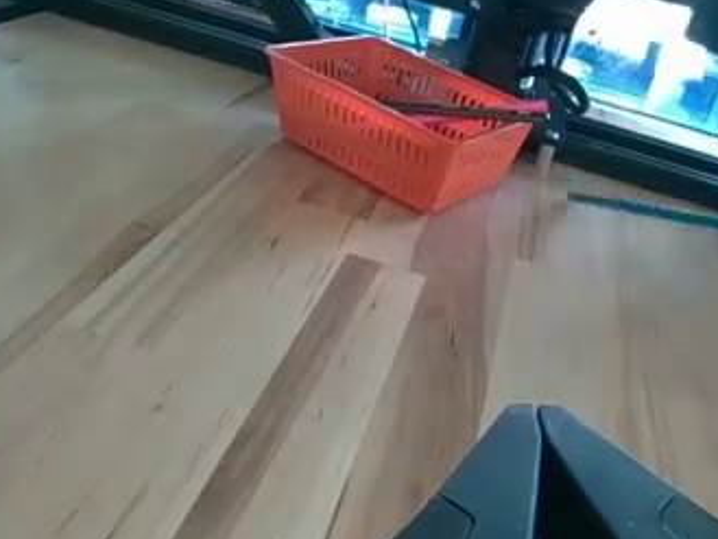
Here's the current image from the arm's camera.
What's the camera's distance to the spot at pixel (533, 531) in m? 0.065
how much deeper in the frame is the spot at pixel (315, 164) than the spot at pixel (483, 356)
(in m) 0.142
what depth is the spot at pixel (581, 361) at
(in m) 0.337
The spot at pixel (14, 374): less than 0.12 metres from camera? nope
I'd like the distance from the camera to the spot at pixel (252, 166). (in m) 0.452
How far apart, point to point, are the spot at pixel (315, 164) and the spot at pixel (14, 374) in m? 0.240
